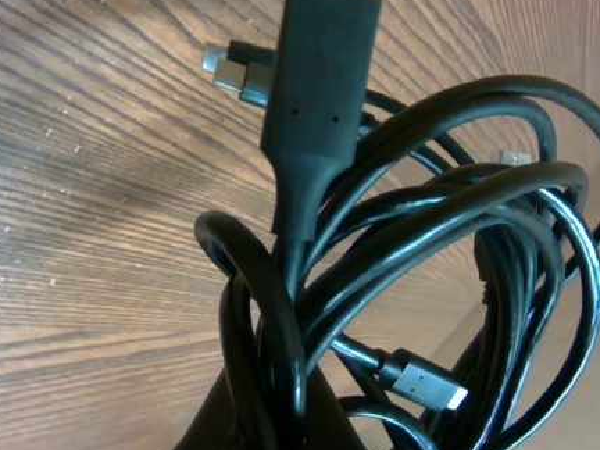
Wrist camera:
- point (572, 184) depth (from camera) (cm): 11.0
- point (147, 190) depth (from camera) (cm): 20.7
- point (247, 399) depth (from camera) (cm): 7.6
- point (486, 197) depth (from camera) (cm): 9.0
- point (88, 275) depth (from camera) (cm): 21.5
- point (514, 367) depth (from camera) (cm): 13.3
